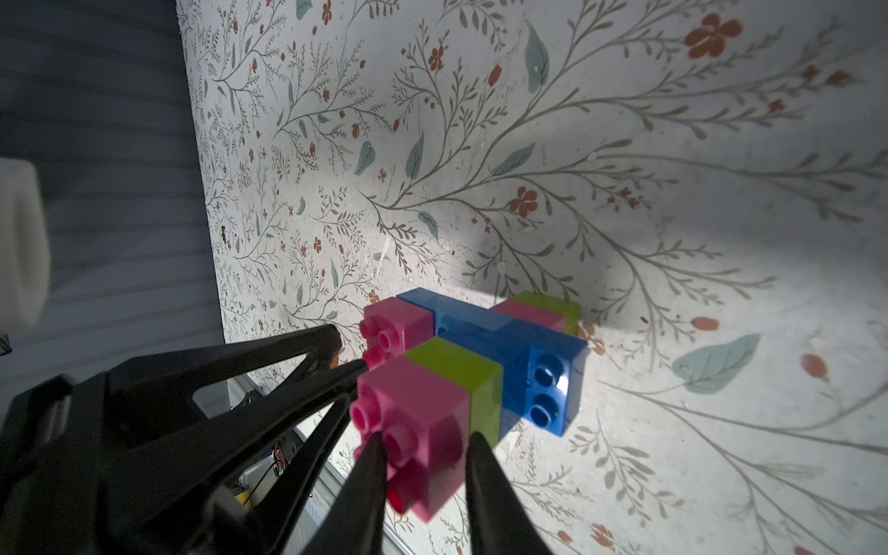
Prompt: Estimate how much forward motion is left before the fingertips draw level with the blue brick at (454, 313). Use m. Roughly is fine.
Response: approx. 0.06 meters

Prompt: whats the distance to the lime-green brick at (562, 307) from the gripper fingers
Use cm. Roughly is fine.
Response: approx. 10 centimeters

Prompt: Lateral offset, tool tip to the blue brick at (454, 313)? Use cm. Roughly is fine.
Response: right: 1 centimeter

